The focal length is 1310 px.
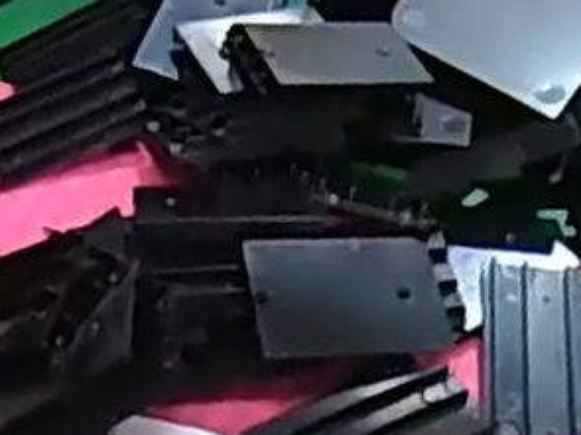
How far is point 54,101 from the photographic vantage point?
431mm

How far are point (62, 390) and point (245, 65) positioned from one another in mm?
129

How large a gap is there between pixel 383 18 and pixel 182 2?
0.229 ft

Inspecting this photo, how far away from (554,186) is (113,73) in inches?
5.85

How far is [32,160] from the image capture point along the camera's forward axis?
16.49 inches

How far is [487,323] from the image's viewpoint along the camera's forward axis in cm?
37.5

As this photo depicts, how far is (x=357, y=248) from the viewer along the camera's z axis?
1.227 ft

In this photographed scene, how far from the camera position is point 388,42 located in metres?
0.434

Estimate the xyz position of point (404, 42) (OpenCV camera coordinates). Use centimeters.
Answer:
(3.7, -5.8, 43.5)

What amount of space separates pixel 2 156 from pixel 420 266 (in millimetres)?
140

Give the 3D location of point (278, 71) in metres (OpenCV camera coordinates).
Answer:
(-0.004, -0.045, 0.405)

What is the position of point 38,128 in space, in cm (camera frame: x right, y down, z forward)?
(-8.3, -2.9, 42.5)

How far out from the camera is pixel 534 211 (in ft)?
1.394

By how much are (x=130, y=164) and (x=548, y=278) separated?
0.455ft

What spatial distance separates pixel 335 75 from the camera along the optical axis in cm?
41.3

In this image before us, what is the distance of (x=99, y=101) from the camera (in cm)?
42.9

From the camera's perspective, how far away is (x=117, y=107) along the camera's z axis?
42.8 centimetres
